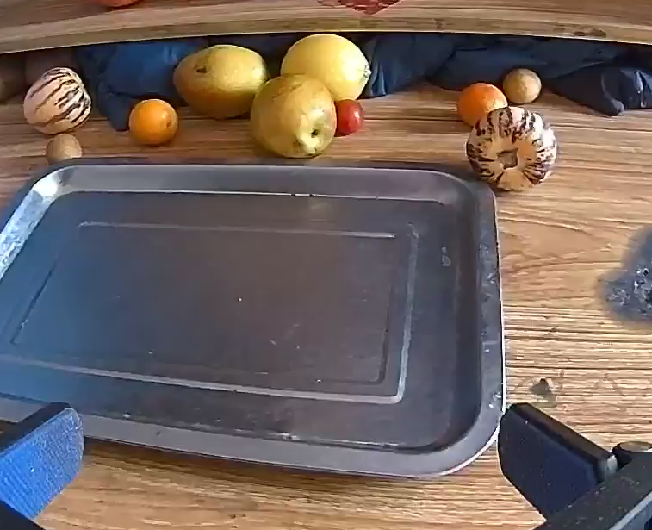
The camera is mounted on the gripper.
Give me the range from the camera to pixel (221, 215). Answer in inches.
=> 14.8 in
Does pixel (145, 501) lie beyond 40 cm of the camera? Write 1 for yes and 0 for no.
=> 0
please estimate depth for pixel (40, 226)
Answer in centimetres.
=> 38.5 cm
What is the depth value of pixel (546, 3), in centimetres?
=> 41.4 cm
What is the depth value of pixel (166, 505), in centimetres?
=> 24.7 cm
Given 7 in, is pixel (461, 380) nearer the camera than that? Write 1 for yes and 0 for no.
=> 0
